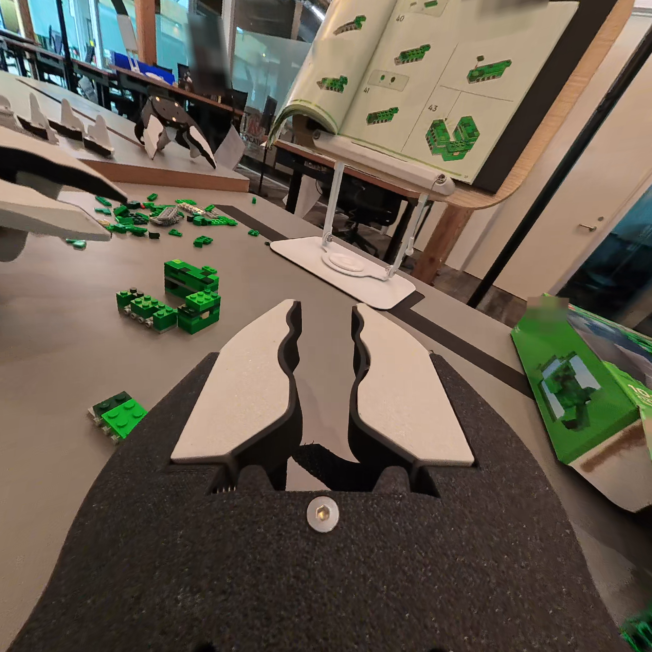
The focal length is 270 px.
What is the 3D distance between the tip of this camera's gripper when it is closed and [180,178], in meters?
0.593

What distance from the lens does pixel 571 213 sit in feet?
9.088

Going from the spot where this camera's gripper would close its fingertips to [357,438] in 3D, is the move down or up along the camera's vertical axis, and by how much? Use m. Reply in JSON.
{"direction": "down", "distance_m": 0.040}

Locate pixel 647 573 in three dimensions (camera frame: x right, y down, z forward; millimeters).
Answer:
(208, 160, 177)

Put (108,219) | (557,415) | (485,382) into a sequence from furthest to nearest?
(108,219) → (485,382) → (557,415)

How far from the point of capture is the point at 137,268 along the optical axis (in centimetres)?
28.9

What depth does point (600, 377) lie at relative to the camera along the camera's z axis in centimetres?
23.4

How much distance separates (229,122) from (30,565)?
12.233 feet

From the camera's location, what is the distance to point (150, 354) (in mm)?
204

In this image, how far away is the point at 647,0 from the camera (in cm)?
213.5

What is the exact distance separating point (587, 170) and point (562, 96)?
3480 mm

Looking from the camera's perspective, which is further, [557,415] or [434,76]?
[434,76]

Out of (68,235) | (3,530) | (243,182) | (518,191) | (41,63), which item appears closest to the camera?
(3,530)

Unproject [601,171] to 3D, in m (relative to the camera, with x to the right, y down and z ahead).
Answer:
(2.588, -1.453, 2.569)

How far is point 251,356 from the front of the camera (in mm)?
92

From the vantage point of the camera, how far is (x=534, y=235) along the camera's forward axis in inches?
117.49

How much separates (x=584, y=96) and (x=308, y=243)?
365.6 cm

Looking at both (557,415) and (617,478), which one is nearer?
(617,478)

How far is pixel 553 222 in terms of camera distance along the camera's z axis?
112.61 inches

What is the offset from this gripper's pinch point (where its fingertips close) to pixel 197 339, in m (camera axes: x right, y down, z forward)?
(-0.108, 0.021, 0.088)

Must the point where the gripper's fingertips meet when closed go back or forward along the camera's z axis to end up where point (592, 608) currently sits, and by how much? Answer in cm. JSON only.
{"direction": "back", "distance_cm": 10.1}

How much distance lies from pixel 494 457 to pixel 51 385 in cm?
22.8

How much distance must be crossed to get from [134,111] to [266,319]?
4991mm

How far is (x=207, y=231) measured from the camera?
422 millimetres

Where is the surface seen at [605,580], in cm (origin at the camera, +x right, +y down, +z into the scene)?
(16.9, 15.4, 16.5)

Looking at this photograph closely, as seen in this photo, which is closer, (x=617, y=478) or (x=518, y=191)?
(x=617, y=478)

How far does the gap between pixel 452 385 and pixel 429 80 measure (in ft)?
1.322
